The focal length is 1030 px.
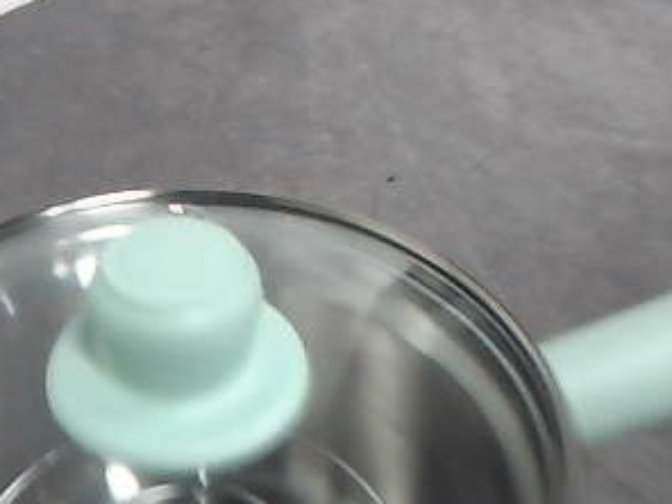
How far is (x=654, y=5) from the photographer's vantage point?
28.56 inches

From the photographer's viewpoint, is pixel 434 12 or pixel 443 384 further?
pixel 434 12

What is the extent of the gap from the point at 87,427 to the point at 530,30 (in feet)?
1.827

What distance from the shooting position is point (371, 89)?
24.22 inches

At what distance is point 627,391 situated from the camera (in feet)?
0.905

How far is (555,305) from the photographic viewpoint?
1.549 ft

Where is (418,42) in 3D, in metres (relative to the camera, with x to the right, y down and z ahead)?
(0.052, -0.133, 0.665)

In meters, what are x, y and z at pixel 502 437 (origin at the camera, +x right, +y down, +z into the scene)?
(0.037, 0.041, 0.226)

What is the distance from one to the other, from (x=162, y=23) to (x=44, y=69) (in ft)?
0.296

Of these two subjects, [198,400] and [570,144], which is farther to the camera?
[570,144]

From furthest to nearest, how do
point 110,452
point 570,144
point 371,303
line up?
1. point 570,144
2. point 371,303
3. point 110,452

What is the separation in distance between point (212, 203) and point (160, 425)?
0.316ft

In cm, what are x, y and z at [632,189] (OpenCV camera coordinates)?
(15.4, -3.2, 54.7)

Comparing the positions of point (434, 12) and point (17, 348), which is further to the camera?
point (434, 12)

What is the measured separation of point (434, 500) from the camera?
222 millimetres

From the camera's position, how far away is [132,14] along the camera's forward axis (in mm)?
675

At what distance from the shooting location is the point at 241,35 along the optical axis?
66.0 centimetres

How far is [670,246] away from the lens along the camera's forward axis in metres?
0.512

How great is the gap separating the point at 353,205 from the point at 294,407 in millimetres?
337

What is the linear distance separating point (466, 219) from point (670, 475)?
0.171 meters

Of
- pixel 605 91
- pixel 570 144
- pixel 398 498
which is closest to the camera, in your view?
pixel 398 498

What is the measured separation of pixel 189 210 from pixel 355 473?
84 mm

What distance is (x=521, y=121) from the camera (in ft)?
1.954
